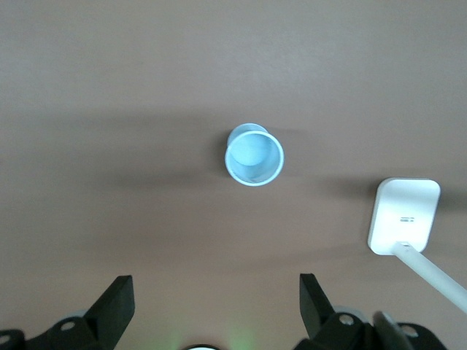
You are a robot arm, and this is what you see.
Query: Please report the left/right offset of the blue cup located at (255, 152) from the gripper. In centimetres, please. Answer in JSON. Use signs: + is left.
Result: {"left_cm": -5.3}
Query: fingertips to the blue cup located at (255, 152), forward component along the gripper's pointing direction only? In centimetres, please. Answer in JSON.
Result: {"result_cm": 37.4}
